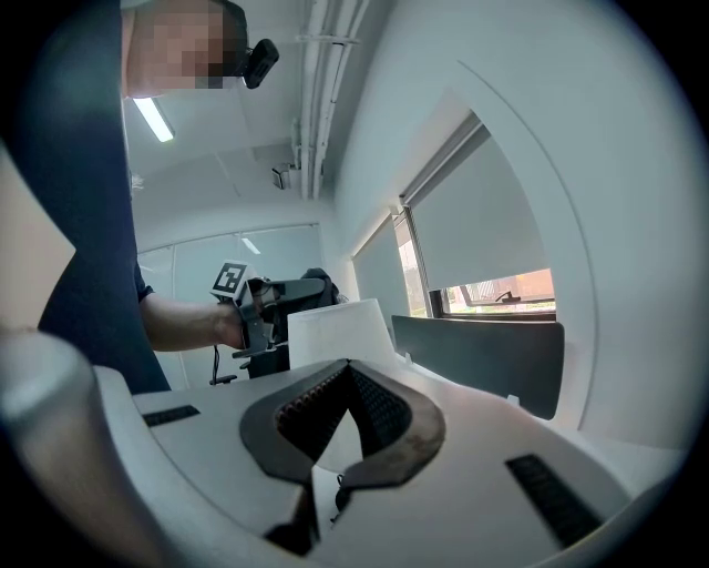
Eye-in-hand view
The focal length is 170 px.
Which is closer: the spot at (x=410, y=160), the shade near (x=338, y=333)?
shade near (x=338, y=333)

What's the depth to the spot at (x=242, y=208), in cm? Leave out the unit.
237.9

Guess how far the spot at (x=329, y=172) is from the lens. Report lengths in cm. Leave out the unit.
259.5

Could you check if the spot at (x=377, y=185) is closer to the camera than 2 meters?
yes

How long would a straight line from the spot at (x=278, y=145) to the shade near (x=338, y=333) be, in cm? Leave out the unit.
353.5

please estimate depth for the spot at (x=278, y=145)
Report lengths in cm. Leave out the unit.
236.2

